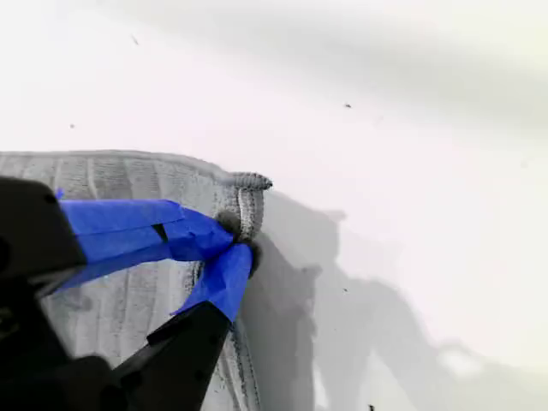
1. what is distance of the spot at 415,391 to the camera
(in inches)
6 in
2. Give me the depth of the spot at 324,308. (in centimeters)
16 cm
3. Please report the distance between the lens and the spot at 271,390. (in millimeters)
168 mm
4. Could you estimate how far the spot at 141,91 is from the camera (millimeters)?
212 mm
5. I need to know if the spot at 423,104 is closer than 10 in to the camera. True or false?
true
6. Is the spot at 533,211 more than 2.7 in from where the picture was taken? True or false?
true
